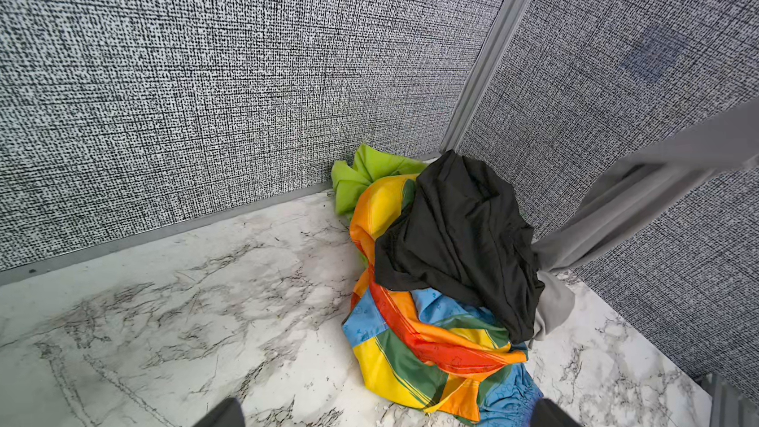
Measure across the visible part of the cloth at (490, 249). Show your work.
Real span: about 18.9 cm
Opposite edges: (404, 211), (537, 270)
Span in pixels = sqrt((537 - 404)^2 + (270 - 211)^2) = 145 px
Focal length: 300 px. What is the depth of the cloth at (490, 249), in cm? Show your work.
Depth = focal length * real span / span in pixels = 300 * 18.9 / 145 = 39.1 cm
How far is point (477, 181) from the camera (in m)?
0.40
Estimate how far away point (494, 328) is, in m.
0.37
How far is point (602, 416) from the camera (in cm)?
44.9
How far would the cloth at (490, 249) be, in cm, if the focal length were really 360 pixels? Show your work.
Depth = focal length * real span / span in pixels = 360 * 18.9 / 145 = 46.9 cm
